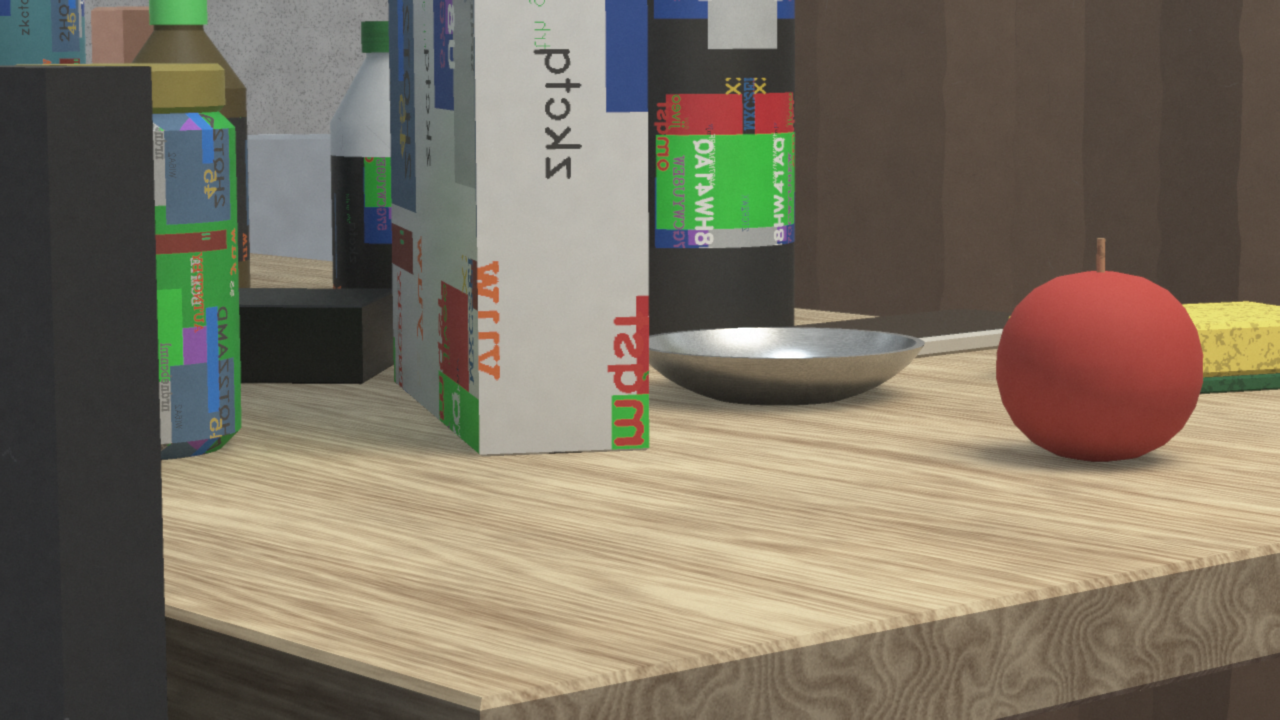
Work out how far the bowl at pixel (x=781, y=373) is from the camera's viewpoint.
The depth is 0.952 meters.
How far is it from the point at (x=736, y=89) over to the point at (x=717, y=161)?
About 0.032 meters.
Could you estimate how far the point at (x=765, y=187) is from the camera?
Approximately 1.195 meters.
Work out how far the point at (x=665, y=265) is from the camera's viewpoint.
1.190 meters, roughly.
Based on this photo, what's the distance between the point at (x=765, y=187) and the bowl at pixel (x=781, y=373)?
It's about 0.256 meters.
